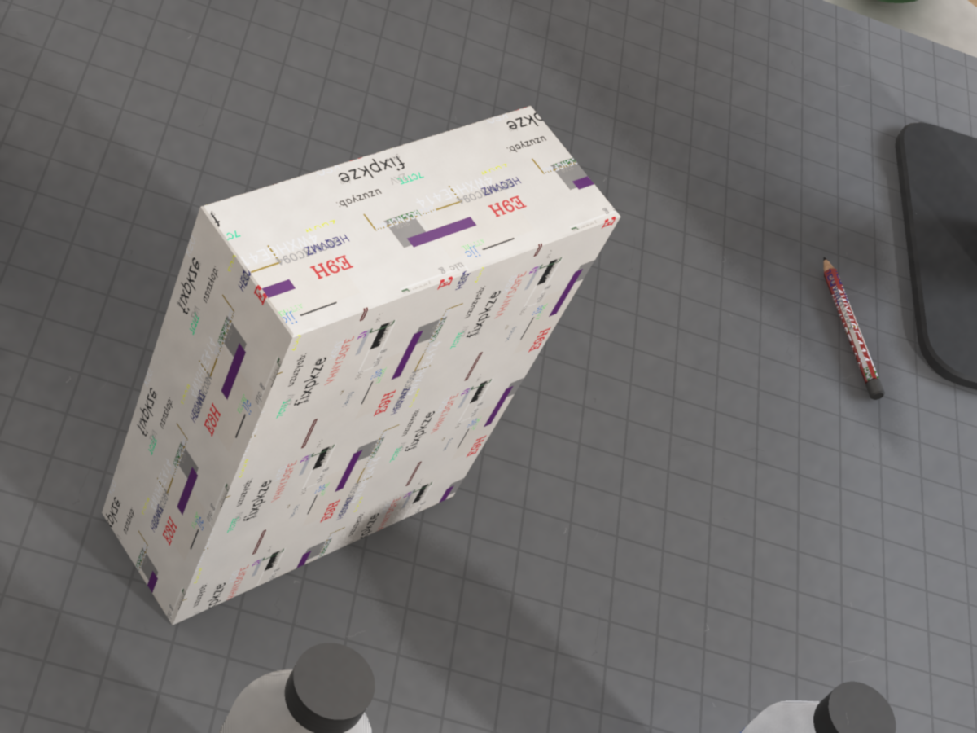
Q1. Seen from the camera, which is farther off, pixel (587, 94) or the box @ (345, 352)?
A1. pixel (587, 94)

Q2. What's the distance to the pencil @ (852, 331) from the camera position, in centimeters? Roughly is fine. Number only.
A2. 105

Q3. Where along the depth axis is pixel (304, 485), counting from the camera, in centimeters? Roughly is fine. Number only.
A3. 76

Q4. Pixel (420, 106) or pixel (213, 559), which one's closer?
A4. pixel (213, 559)

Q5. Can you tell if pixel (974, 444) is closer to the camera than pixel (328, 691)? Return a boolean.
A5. False

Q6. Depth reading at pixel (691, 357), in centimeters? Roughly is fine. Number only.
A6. 101

